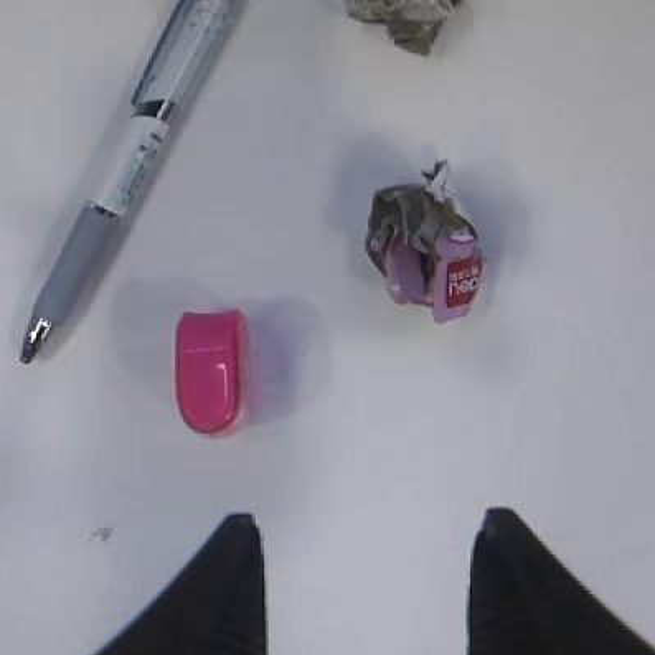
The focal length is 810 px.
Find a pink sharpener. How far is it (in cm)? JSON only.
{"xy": [212, 339], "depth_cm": 24.0}
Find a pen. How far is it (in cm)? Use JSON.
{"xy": [182, 58], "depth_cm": 26.0}
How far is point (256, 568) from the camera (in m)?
0.10
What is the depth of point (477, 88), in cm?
27.3
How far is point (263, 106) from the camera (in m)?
0.27
